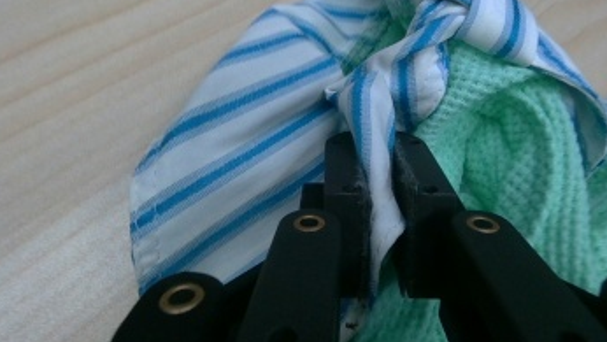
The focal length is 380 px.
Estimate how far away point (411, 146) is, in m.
0.093
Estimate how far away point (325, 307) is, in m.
0.052
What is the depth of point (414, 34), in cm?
9.5
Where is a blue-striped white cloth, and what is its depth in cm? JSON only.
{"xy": [288, 92], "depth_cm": 10.6}
